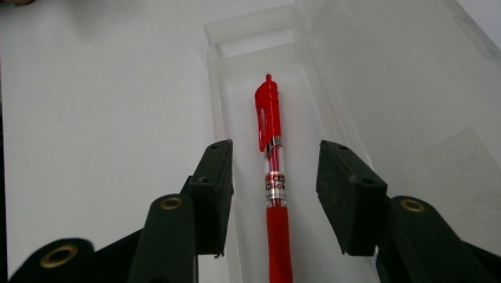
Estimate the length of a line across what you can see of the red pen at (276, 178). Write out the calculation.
Physical span ≈ 1.1 cm
Opposite edges: (265, 179), (284, 178)
Span in pixels = √((284 − 265)² + (179 − 178)²) = 19 px
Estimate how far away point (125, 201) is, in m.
0.166
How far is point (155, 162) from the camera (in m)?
0.176
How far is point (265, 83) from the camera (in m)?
0.178
